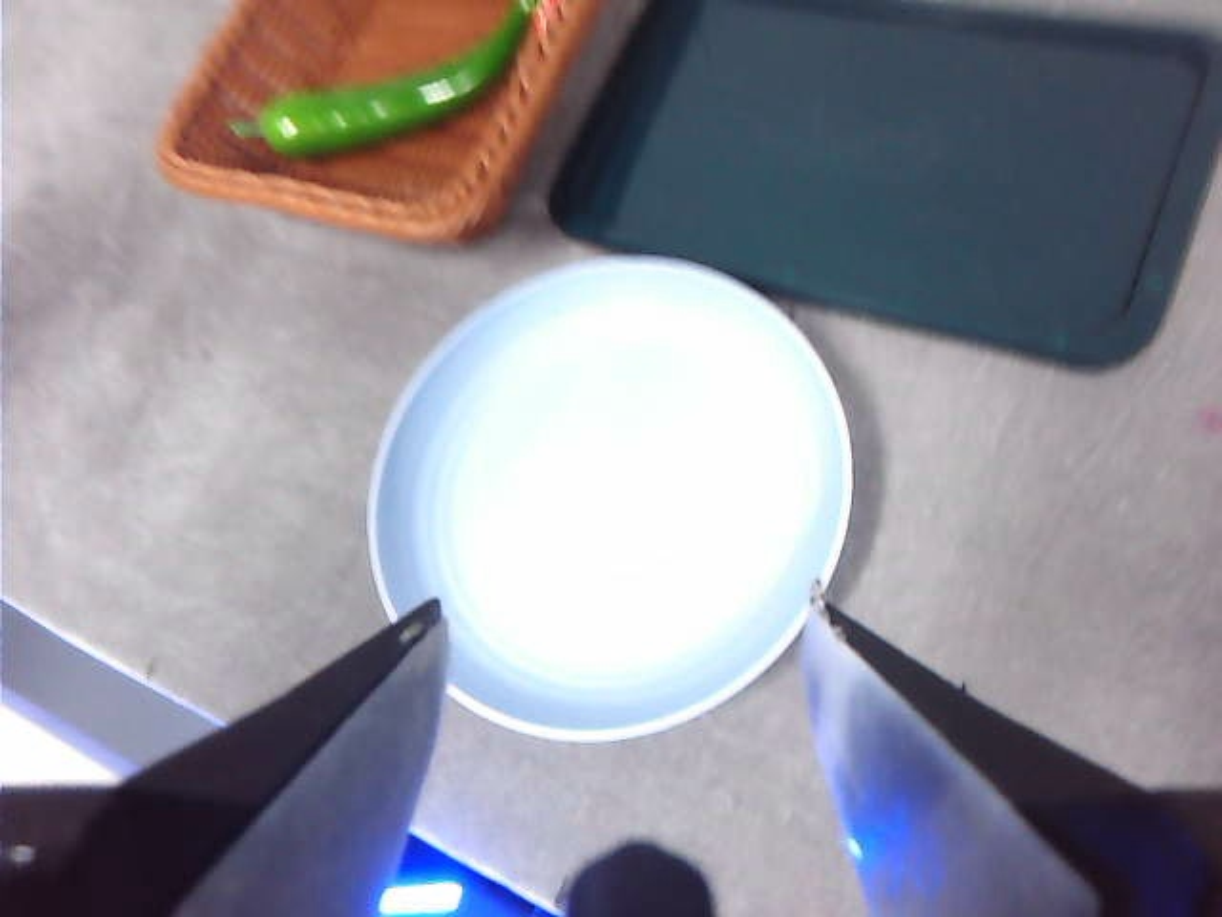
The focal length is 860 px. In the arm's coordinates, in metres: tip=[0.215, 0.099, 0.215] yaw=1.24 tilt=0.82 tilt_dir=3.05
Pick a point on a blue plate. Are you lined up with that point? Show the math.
Blue plate: pixel (611, 493)
Going straight down, the gripper lands at: (755, 749)
Error right in the picture ≈ -0.055 m
Error up in the picture ≈ 0.103 m
Picture right, in the arm's axes = (cos(yaw), sin(yaw)) = (cos(1.24), sin(1.24)) = (0.325, 0.946)
Picture up, in the arm's axes = (-sin(yaw), cos(yaw)) = (-0.946, 0.325)
Move = error right × picture right + error up × picture up = -0.055 × (0.325, 0.946) + 0.103 × (-0.946, 0.325) = (-0.115, -0.019) m
Goal = tip + move = (0.215, 0.099) + (-0.115, -0.019) = (0.100, 0.080) m
Length of the move = √((-0.115)² + (-0.019)²) = 0.117 m
Lined up (within 0.02 m)? 0.117 ≥ 0.02, so no
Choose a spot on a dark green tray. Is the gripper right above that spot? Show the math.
Dark green tray: pixel (898, 170)
Going straight down, the gripper lands at: (755, 749)
Error right in the picture ≈ 0.075 m
Error up in the picture ≈ 0.237 m
Picture right, in the arm's axes = (cos(yaw), sin(yaw)) = (cos(1.24), sin(1.24)) = (0.325, 0.946)
Picture up, in the arm's axes = (-sin(yaw), cos(yaw)) = (-0.946, 0.325)
Move = error right × picture right + error up × picture up = 0.075 × (0.325, 0.946) + 0.237 × (-0.946, 0.325) = (-0.200, 0.148) m
Goal = tip + move = (0.215, 0.099) + (-0.200, 0.148) = (0.015, 0.247) m
Length of the move = √((-0.200)² + 0.148²) = 0.249 m
Lined up (within 0.02 m)? 0.249 ≥ 0.02, so no
